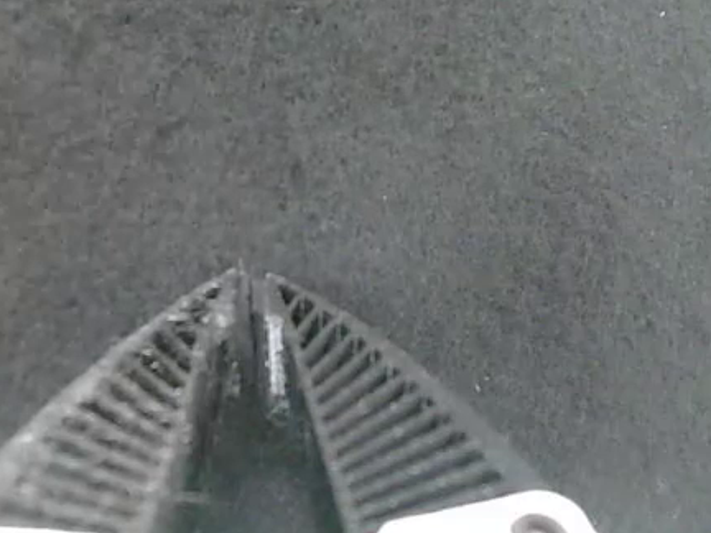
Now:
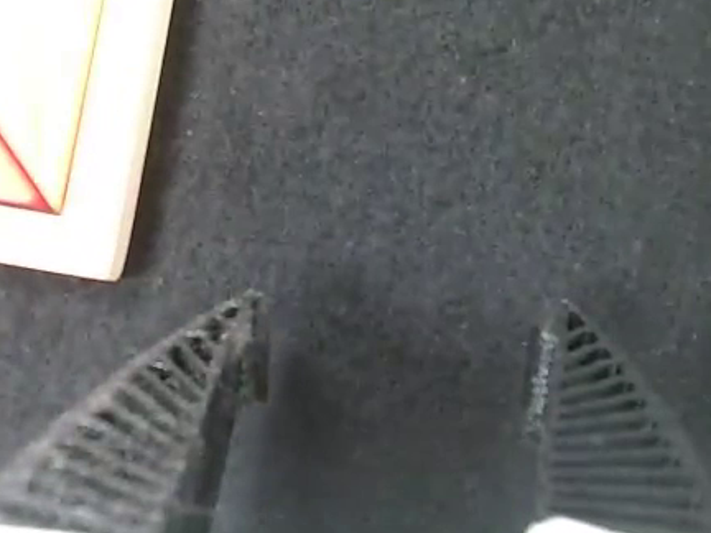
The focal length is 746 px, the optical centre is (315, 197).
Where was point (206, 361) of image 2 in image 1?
on the gripper
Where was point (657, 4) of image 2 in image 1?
[373, 240]
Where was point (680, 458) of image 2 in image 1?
on the gripper
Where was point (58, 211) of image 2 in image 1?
out of view
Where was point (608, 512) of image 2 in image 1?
on the gripper
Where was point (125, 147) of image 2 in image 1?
out of view
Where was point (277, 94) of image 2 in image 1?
out of view
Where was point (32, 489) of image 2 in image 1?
on the gripper
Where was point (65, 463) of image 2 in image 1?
on the gripper
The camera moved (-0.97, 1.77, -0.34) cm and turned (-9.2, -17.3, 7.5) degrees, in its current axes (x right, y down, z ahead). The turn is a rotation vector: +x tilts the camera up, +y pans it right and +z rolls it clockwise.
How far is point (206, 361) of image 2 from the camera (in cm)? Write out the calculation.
In image 1: it moves with the camera, so can't triangulate
Depth by eye ~ 10.9 cm
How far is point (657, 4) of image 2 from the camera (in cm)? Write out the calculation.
In image 1: (373, 240)
Lens distortion: small
Corrected for the turn = (373, 240) rotated by (9.2, 17.3, -7.5) degrees = (611, 94)
Shift in y = 94 - 4 = 90 px
Pixels from centre = 94 - 197 = -103 px
Depth = (focal length * move down - pixels from centre * move ahead) / shift = (746 * 1.77 - (-103) * (-0.34)) / 90 = (1320.42 - 35.02) / 90 = 1285.4 / 90 = 14.3 cm
